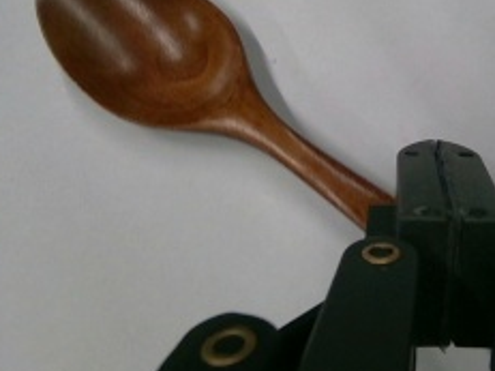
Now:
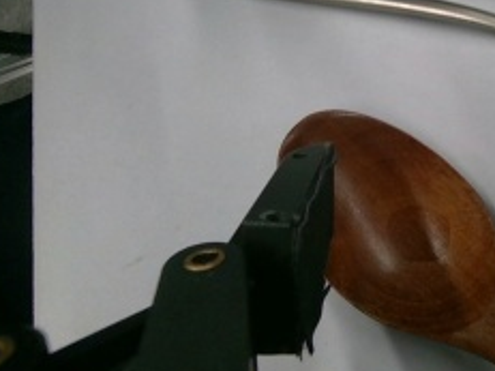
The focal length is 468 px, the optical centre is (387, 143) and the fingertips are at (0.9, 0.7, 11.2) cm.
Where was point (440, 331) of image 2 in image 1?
[189, 121]
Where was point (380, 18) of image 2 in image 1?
out of view
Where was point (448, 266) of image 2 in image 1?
[206, 80]
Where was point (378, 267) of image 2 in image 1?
[145, 89]
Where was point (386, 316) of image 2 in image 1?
[147, 120]
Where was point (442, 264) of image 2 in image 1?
[201, 80]
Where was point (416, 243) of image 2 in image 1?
[181, 68]
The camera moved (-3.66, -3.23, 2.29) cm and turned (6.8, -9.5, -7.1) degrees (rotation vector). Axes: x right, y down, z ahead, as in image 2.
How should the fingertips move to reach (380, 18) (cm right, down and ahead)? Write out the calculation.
In image 1: out of view, so can't triangulate
Estimated depth ≈ 16.0 cm
Right of the camera = (x - centre x) · depth / focal length = (380 - 387) · 16.0 / 468 = -0.2 cm
Down from the camera = (y - centre y) · depth / focal length = (18 - 143) · 16.0 / 468 = -4.3 cm
Offset = (right, down, depth) - fingertips = (-0.2, -4.3, 16.0) - (0.9, 0.7, 11.2) = (-1.1, -5.0, 4.8) cm
If I closed now, would that point be between the fingertips? no
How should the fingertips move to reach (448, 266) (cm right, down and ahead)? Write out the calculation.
In image 1: (206, 80)
Lens distortion: small
With the camera's turn undone = (206, 80) rotated by (-6.8, 9.5, 7.1) degrees = (297, 122)
Shift in x = 297 - 448 = -151 px
Pixels from centre = 297 - 387 = -90 px
Depth = (focal length · move right - pixels from centre · move ahead) / shift = (468 · (-3.66) - (-90) · 2.29) / (-151) = (-1712.88 - (-206.1)) / (-151) = -1506.78 / (-151) = 10.0 cm
Right of the camera = (x - centre x) · depth / focal length = (448 - 387) · 10.0 / 468 = 1.3 cm
Down from the camera = (y - centre y) · depth / focal length = (266 - 143) · 10.0 / 468 = 2.6 cm
Offset = (right, down, depth) - fingertips = (1.3, 2.6, 10.0) - (0.9, 0.7, 11.2) = (0.4, 1.9, -1.2) cm
If I closed now, would that point be between the fingertips? maybe
